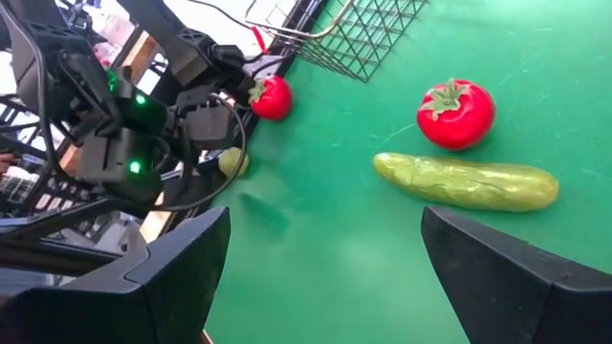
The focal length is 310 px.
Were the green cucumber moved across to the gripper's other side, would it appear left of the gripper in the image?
Yes.
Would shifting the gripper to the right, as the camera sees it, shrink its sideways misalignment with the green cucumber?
Yes.
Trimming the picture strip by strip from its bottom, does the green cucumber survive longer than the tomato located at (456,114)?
No.
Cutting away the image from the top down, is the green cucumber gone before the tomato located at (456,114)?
No.
